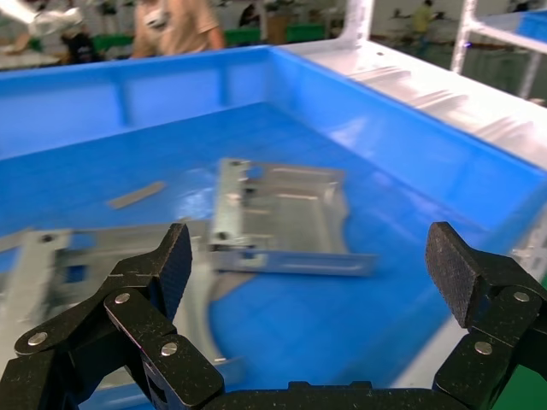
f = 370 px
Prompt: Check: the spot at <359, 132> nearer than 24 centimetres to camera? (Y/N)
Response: N

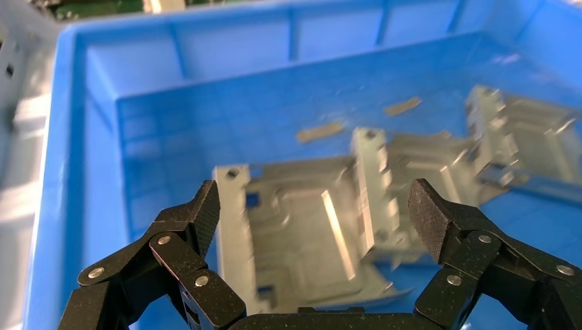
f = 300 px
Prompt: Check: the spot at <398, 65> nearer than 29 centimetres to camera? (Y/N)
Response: N

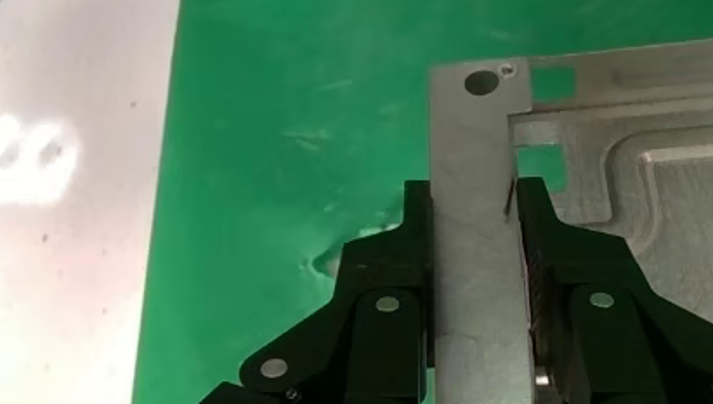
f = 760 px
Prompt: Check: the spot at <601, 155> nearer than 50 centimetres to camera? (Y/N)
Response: Y

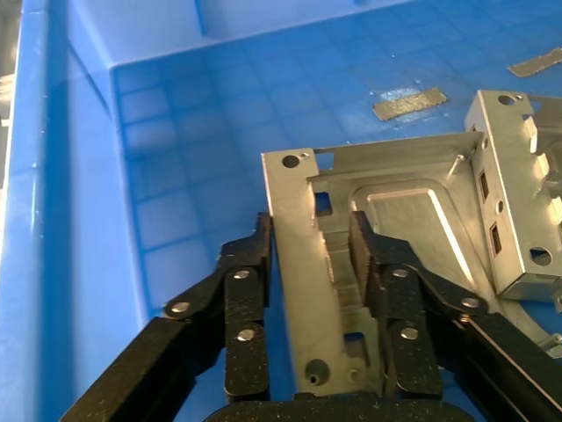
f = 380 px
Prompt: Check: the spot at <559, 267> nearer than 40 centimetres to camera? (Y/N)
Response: Y

